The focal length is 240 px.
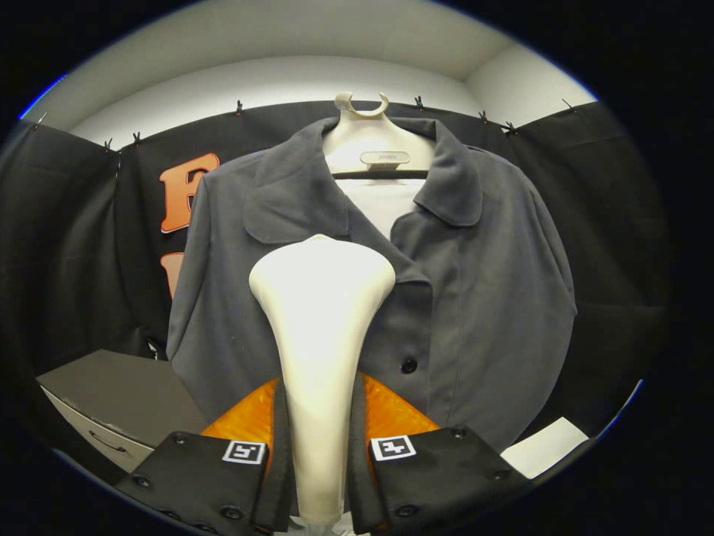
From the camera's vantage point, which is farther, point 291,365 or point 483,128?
point 483,128

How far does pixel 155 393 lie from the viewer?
0.268m

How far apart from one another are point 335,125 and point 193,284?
0.227 m

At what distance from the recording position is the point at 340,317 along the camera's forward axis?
0.122m

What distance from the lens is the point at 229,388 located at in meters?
0.160

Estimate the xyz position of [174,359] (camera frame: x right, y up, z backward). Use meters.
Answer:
(-0.152, -0.092, -0.145)

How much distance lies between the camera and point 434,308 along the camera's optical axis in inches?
7.27

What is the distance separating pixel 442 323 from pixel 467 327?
0.083 feet

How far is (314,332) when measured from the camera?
0.117 meters

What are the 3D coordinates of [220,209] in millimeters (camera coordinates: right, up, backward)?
(-117, 60, -179)

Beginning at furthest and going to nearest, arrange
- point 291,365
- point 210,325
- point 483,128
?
point 483,128, point 210,325, point 291,365

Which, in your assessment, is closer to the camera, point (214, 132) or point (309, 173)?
point (309, 173)

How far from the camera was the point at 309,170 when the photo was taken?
17.4 centimetres

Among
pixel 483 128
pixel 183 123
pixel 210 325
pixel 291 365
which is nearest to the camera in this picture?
pixel 291 365

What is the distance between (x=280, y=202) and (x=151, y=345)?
3.782 feet

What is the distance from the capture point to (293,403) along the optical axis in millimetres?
101

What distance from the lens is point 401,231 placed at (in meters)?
0.187

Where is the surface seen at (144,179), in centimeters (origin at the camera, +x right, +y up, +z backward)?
(-89.7, 45.9, -65.4)

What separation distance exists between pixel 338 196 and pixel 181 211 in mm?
881

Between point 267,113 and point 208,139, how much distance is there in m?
0.273

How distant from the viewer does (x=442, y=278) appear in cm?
18.7

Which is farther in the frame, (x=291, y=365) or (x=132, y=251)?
(x=132, y=251)

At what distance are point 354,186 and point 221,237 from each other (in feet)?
0.403
